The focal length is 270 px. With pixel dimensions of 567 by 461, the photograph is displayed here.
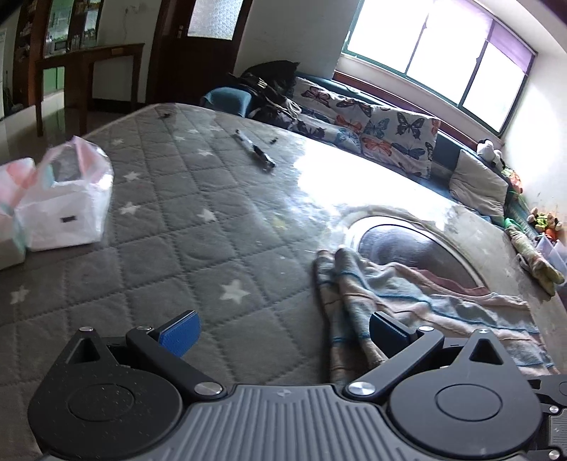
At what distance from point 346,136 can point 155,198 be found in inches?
63.08

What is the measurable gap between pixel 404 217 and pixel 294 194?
19.6cm

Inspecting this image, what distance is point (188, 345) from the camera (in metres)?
0.11

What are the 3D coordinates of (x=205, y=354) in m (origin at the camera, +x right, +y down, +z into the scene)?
(-0.056, 0.074, 0.168)

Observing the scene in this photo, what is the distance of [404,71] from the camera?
6.858 ft

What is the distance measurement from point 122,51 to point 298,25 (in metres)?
1.55

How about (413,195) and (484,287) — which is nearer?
(484,287)

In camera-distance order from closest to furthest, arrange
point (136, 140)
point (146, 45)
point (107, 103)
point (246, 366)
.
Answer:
point (246, 366), point (136, 140), point (146, 45), point (107, 103)

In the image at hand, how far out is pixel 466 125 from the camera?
83.47 inches

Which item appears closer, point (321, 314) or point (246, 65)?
point (321, 314)

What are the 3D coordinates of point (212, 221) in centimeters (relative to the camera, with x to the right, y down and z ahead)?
(-7.7, -2.8, 27.0)

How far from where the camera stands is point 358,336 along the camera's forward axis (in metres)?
0.19

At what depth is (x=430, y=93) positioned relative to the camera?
6.729 ft

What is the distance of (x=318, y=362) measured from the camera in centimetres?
18.7

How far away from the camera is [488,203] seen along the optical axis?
1642 mm

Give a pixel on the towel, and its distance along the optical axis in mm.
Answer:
(408, 301), 230 mm

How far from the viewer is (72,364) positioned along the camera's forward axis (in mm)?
61

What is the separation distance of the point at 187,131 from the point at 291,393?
0.48 meters
